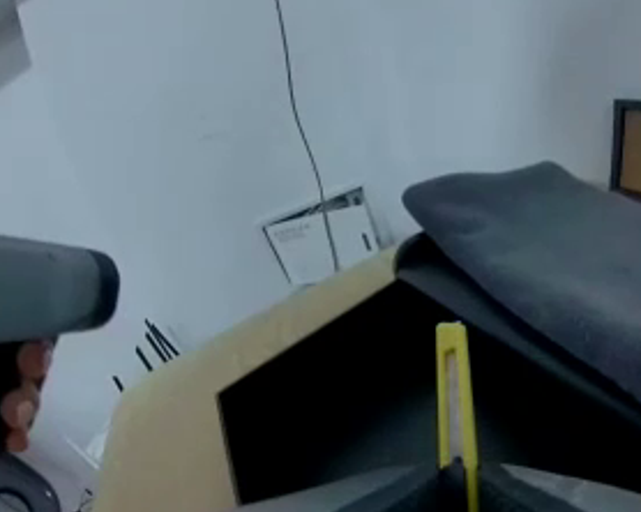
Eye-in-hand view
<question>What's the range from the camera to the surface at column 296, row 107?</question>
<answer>876 mm</answer>
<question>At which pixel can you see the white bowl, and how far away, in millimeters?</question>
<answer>I don't see the white bowl anywhere in the frame.</answer>
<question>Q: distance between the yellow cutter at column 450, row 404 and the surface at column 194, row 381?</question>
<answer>275 mm</answer>
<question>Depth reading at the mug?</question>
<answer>I don't see the mug anywhere in the frame.</answer>
